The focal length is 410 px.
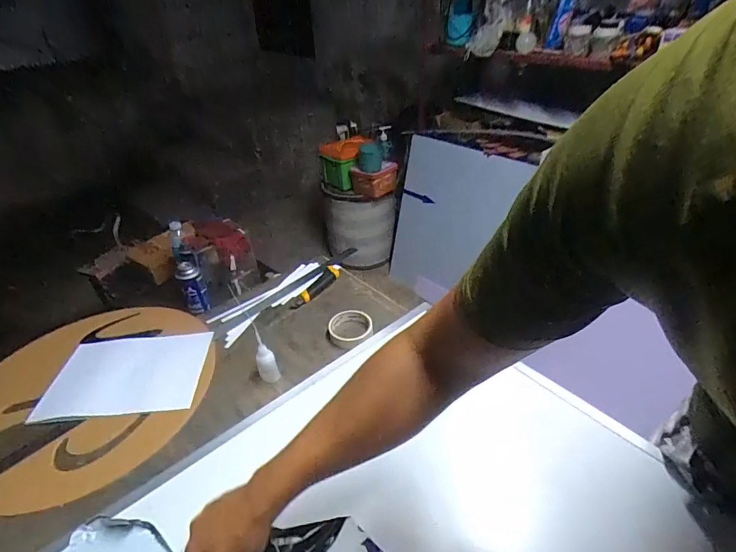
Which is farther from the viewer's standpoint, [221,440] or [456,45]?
[456,45]

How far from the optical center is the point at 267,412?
655 mm

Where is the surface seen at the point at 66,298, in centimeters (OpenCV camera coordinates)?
(-105.6, 8.0, 142.9)

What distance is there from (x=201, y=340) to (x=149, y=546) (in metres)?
0.390

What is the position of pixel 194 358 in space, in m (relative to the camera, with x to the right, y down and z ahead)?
(-0.355, 0.169, 0.832)

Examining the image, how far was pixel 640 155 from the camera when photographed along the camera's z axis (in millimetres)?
198

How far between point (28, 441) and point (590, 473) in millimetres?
889

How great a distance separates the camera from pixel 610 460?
0.599m

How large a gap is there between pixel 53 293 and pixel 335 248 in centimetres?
119.1

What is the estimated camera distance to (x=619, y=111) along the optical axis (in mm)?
217

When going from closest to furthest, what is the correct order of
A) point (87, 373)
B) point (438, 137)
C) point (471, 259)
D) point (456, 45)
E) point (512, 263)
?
point (512, 263)
point (87, 373)
point (456, 45)
point (438, 137)
point (471, 259)

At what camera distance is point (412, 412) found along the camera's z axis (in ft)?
1.311

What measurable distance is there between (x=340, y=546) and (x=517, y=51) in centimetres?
161.2

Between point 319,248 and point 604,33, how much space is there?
1.484 meters

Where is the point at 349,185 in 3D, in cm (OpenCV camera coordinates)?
(-9.5, -46.5, 209.9)

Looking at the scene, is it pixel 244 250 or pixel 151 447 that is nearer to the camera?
pixel 151 447

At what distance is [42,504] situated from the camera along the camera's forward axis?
591 millimetres

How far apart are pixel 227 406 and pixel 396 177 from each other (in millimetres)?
1580

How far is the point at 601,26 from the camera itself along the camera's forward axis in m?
1.307

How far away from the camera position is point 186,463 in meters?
0.599

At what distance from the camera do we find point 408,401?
395mm

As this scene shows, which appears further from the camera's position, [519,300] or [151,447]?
[151,447]

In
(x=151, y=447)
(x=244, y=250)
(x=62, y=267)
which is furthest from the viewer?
(x=62, y=267)
